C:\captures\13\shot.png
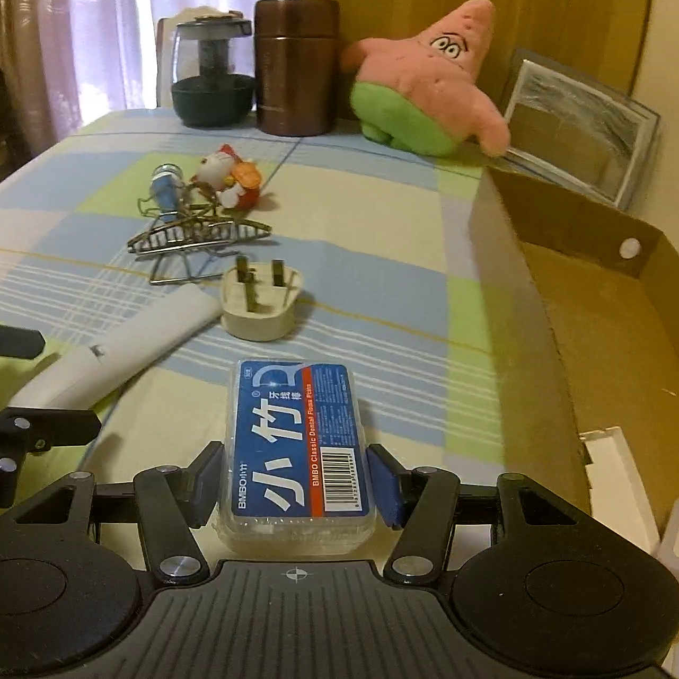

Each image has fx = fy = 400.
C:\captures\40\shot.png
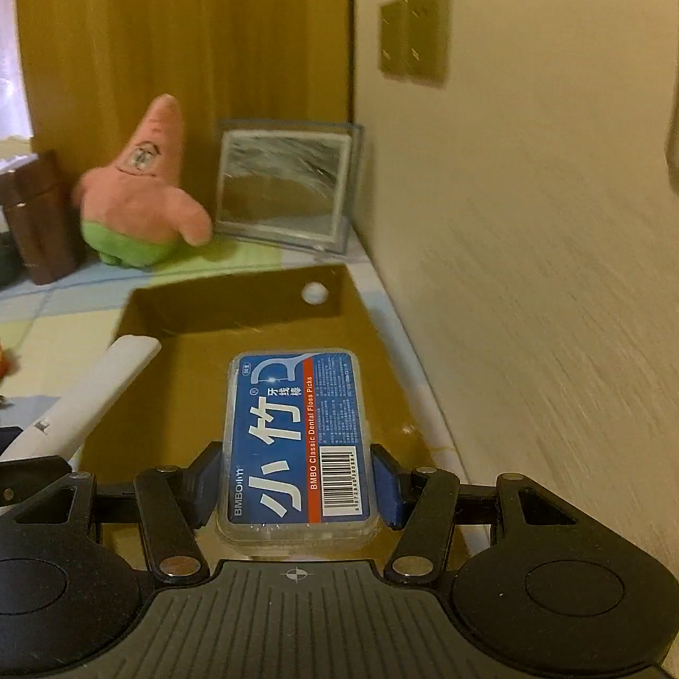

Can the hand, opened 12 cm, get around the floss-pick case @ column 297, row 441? yes
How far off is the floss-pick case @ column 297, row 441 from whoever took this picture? 12.8 cm
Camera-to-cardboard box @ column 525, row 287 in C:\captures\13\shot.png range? 17.7 cm
